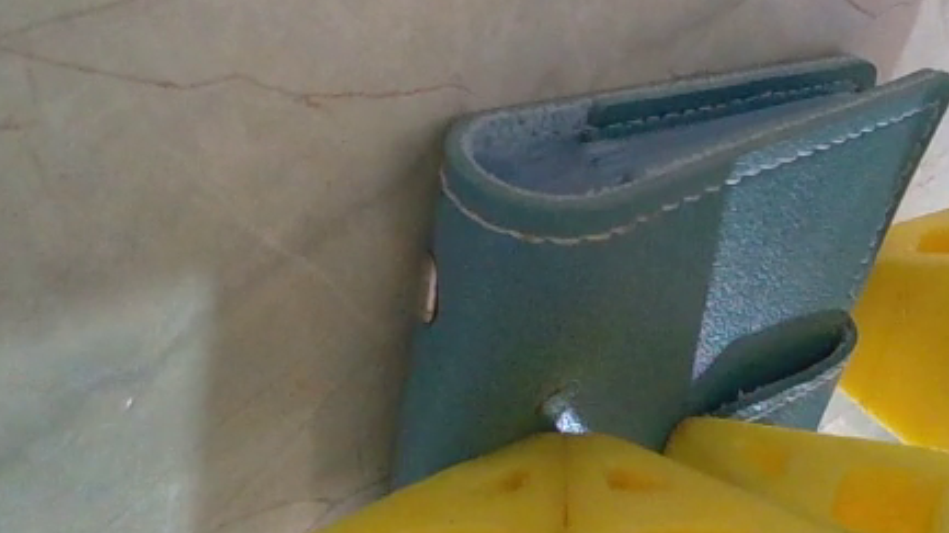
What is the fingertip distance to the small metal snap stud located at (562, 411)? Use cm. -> 1.1 centimeters
